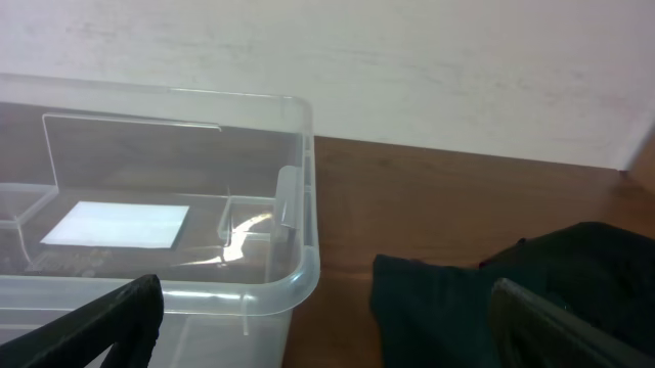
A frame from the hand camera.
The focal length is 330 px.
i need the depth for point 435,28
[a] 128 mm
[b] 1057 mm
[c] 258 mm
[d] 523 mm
[d] 523 mm
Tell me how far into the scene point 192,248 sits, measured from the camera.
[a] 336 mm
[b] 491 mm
[a] 336 mm
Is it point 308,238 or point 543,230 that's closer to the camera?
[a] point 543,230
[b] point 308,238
[b] point 308,238
